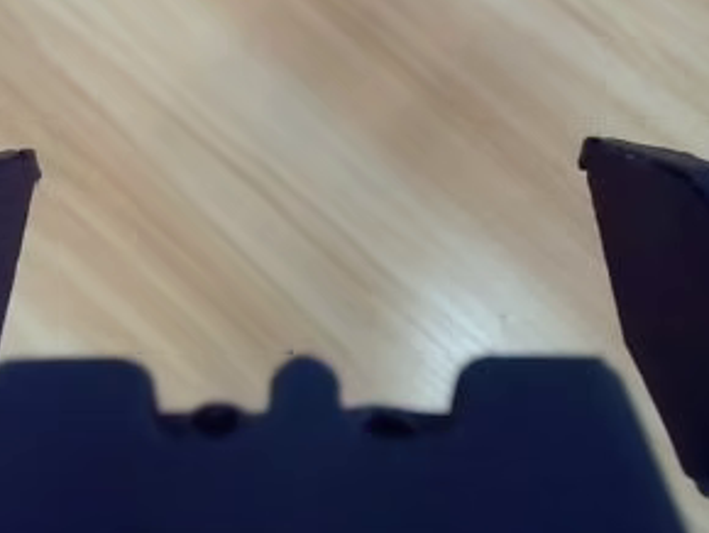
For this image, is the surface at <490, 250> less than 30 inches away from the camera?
Yes
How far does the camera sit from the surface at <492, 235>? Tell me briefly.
It's roughly 12.5 inches from the lens.
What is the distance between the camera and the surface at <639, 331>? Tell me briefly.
I'd say 4.2 inches.
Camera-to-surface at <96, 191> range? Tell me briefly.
12.7 inches from the camera.
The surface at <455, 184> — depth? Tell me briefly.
That's 12.5 inches.
